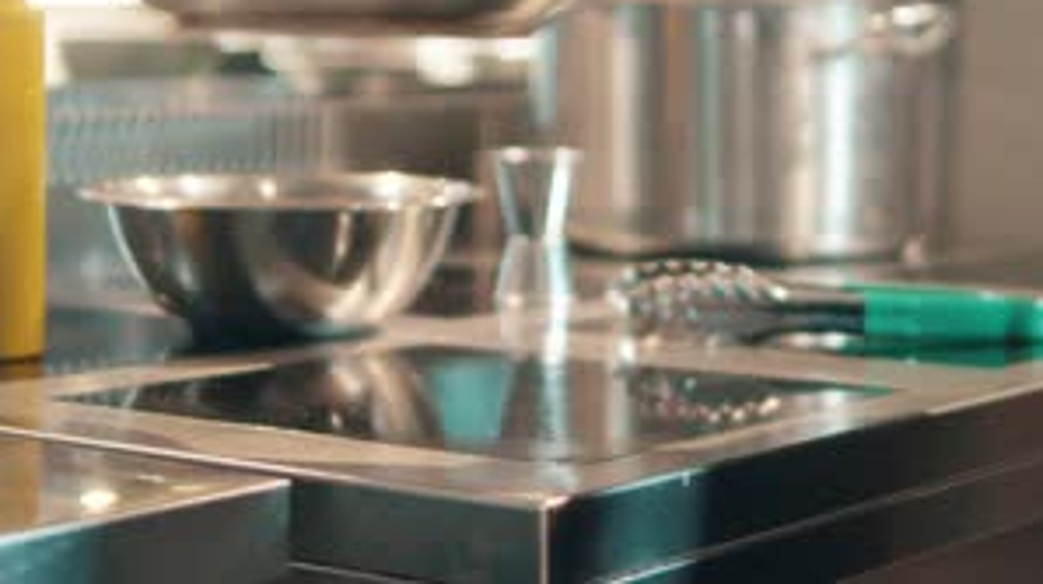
Prompt: How far is the large metal pot located at (750, 120) from me, looking through this camera, in cm? Answer in JSON.
Response: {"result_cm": 254}

Prompt: How far is the green handled utensil located at (824, 309) from where the picture was taken, in cm? Answer in JSON.
Response: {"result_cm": 219}

Prompt: Quick one: depth of the stainless steel mixing bowl located at (285, 246), in cm? Answer in JSON.
Response: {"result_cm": 209}

Prompt: How much is the distance from the stainless steel mixing bowl located at (285, 246) to the large metal pot located at (750, 120), in cm? Answer in JSON.
Response: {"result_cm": 52}

